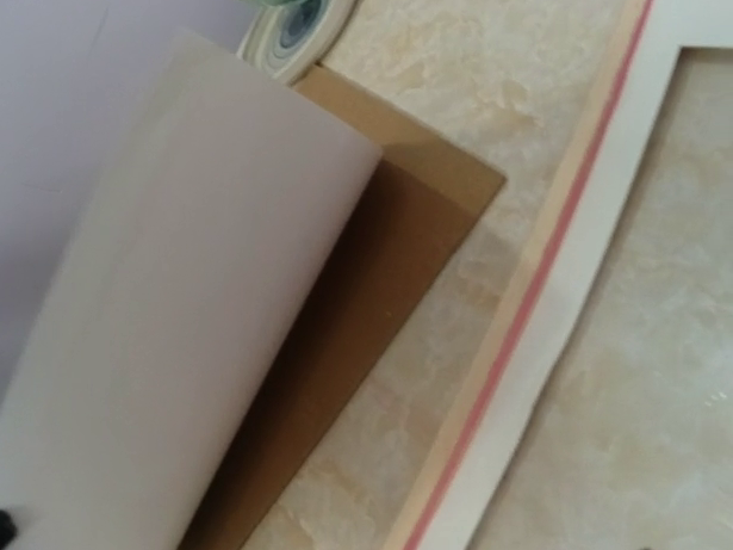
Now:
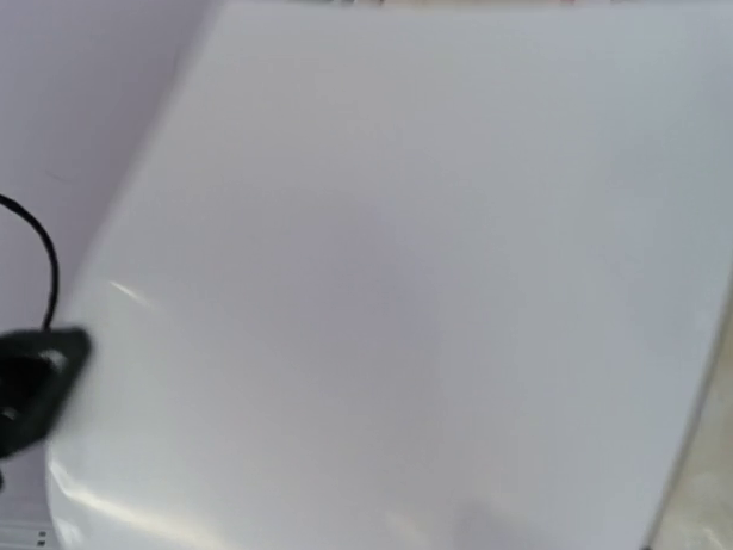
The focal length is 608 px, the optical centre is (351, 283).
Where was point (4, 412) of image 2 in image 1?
out of view
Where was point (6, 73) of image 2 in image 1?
out of view
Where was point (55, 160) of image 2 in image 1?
out of view
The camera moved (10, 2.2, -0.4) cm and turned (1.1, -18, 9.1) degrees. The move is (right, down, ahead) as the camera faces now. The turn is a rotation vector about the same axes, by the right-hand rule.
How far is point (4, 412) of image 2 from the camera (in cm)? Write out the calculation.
Same point in image 1: out of view, so can't triangulate
Depth by eye ≈ 31.0 cm
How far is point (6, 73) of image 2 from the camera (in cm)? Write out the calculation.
Same point in image 1: out of view, so can't triangulate
Depth by eye ≈ 66.5 cm
